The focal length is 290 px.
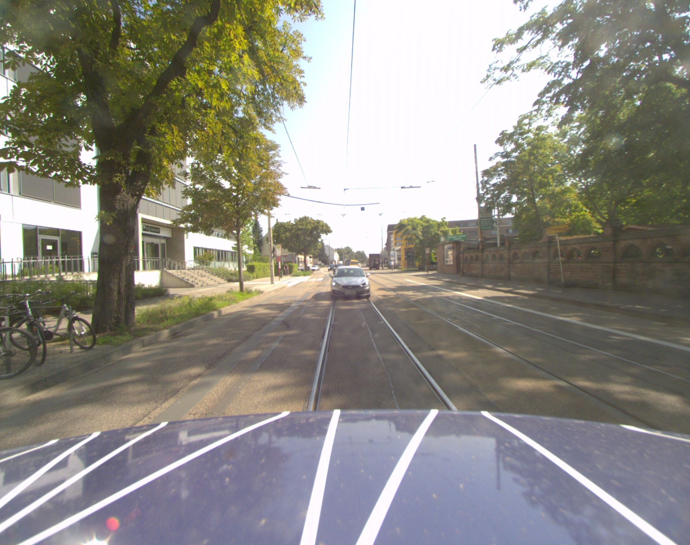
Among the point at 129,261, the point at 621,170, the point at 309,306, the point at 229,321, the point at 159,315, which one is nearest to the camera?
the point at 129,261

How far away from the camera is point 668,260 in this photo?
984cm

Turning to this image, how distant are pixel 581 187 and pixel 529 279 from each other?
24.2 metres

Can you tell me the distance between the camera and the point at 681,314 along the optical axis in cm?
795

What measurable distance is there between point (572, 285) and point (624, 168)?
5641mm

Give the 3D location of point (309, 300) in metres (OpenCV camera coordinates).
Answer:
(-1.68, 1.31, 13.45)

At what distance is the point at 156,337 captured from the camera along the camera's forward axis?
6.87 metres

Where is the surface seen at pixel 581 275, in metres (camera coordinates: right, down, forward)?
(10.54, 0.11, 13.21)

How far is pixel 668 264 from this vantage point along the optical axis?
972 centimetres

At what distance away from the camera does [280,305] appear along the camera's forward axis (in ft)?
41.1

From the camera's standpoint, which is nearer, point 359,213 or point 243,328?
point 243,328

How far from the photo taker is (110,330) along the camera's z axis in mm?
6277

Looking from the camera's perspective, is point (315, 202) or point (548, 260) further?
point (315, 202)

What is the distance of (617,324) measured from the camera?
7.59 m

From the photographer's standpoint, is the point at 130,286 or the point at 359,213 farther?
the point at 359,213

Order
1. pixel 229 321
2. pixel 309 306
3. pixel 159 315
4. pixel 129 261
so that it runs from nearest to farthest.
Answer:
pixel 129 261 → pixel 159 315 → pixel 229 321 → pixel 309 306

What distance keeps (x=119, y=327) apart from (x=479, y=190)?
25.1 meters

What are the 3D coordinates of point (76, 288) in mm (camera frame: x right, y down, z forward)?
(-10347, 603, 10752)

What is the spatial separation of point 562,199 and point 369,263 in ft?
165

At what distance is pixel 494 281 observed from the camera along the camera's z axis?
20004 millimetres

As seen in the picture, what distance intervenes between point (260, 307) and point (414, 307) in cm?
624

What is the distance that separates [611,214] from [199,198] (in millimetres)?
38049

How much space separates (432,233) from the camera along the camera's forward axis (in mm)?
43517
